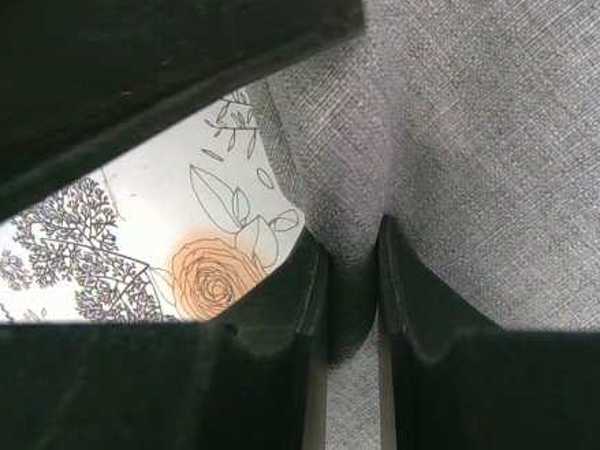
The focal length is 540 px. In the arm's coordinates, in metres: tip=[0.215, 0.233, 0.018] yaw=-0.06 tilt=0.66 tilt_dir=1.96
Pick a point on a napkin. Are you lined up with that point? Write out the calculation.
Napkin: pixel (350, 285)
Spot straight below the gripper: (364, 223)
Offset right in the picture ~ 0.009 m, after correcting for the viewing angle (in raw pixels, the point is left of the landing spot)
Offset up in the picture ~ 0.001 m
Picture right, in the arm's axes = (cos(yaw), sin(yaw)) = (cos(-0.06), sin(-0.06)) = (0.998, -0.060)
Picture up, in the arm's axes = (-sin(yaw), cos(yaw)) = (0.060, 0.998)
Move = offset right * picture right + offset up * picture up = 0.009 * (0.998, -0.060) + 0.001 * (0.060, 0.998) = (0.009, 0.000) m
New position = tip + move = (0.215, 0.233) + (0.009, 0.000) = (0.224, 0.233) m
Distance to move = sqrt(0.009**2 + 0.000**2) = 0.009 m
Lined up (within 0.02 m)? 0.009 < 0.02, so yes
